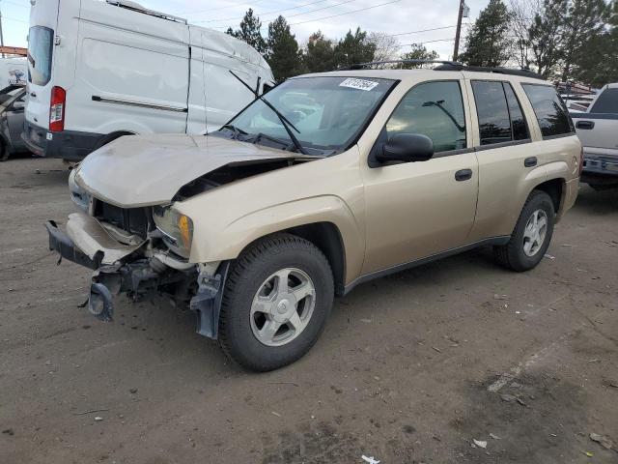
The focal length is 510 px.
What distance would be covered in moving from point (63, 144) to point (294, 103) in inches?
204

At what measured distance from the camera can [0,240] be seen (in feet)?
18.1

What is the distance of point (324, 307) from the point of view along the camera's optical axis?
3344mm

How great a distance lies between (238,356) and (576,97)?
15.9 m

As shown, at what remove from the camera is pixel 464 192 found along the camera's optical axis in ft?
13.3

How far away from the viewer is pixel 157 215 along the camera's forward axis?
2965 mm

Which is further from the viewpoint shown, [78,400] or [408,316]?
[408,316]

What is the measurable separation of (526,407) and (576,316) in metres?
1.61

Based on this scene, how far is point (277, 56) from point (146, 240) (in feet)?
138

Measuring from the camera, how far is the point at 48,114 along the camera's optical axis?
770cm

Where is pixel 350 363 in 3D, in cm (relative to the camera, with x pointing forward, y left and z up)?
(336, -27, -86)

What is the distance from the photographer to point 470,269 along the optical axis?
5254 millimetres

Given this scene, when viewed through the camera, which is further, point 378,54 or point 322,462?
point 378,54

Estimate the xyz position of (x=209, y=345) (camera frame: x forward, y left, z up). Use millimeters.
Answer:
(3521, 684, -776)

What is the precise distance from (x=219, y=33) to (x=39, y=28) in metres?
2.99

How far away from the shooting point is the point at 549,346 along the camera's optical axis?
3707 millimetres

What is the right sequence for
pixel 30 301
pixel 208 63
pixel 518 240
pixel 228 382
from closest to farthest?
pixel 228 382 → pixel 30 301 → pixel 518 240 → pixel 208 63

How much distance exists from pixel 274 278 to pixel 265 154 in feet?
2.59

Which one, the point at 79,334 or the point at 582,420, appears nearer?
the point at 582,420

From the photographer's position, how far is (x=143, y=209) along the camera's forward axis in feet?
10.3

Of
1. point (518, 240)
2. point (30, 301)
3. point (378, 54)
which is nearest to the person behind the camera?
point (30, 301)

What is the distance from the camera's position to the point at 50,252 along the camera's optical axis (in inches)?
201

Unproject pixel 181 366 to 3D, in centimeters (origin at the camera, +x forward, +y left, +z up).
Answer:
(325, 81, -85)
